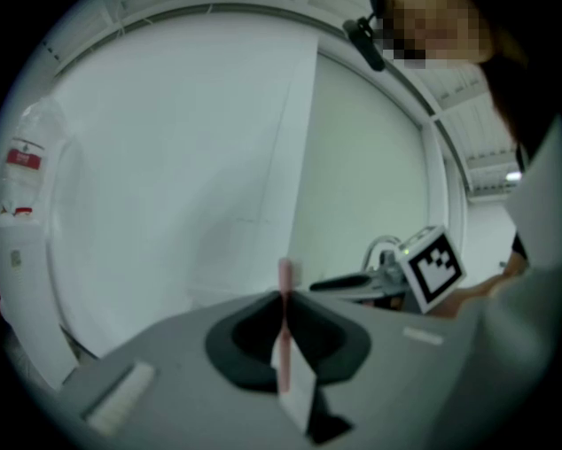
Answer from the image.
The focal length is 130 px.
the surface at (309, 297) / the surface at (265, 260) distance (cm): 28.1
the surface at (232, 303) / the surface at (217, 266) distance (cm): 29.1
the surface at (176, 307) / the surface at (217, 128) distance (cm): 53.7
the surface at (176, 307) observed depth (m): 0.294
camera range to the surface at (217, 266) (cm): 33.1
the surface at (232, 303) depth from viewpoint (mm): 81
